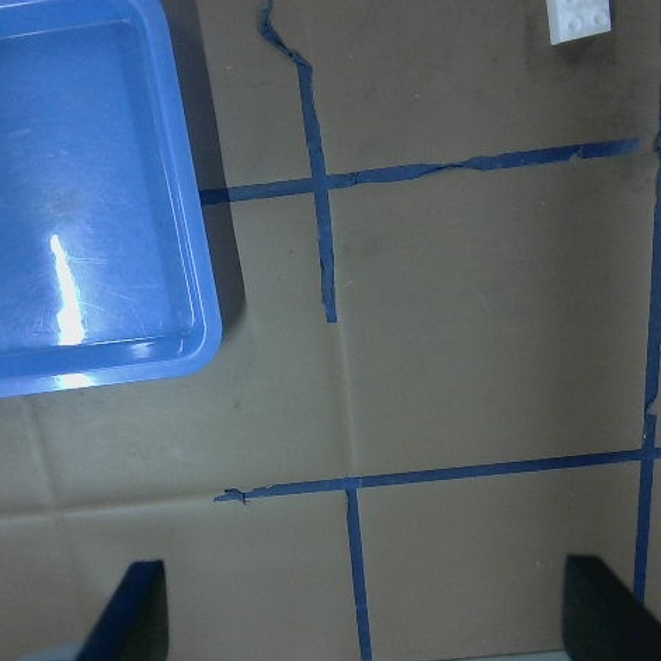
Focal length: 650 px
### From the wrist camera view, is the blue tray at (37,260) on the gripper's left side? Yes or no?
yes

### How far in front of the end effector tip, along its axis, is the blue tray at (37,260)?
32.5 cm from the fingertips.

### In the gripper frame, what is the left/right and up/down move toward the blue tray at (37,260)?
The gripper should go 21.4 cm to the left and 7.8 cm up.

